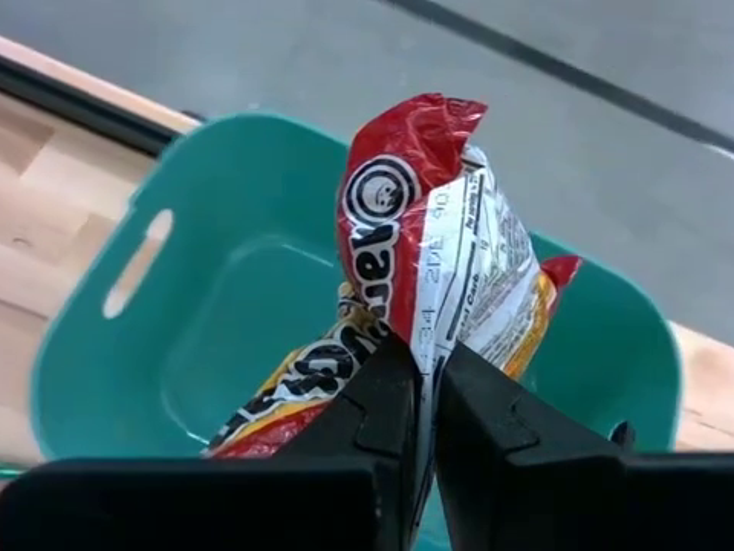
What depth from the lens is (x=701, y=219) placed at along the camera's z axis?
1.457 meters

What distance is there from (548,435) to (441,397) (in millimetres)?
27

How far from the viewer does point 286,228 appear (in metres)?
0.343

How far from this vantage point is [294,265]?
0.349m

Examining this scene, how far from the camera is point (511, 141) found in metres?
1.451

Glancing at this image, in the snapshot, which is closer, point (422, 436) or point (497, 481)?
point (497, 481)

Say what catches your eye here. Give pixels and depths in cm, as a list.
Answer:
- snack bag (428, 251): 9.0 cm

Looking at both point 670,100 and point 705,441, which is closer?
point 705,441

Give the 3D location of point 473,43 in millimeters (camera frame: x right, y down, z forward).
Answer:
(335, -728, 1544)

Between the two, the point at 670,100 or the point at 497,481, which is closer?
the point at 497,481

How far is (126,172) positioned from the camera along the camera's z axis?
14.01 inches

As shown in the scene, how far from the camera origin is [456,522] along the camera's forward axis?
85mm

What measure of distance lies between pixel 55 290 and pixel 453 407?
32.7 cm

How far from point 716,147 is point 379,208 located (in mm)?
1879

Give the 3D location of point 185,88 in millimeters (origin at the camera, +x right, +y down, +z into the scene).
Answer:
(-496, -514, 1367)

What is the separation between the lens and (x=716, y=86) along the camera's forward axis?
1629 millimetres

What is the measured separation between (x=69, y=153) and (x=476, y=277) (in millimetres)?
358

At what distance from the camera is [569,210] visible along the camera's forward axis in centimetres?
140.5
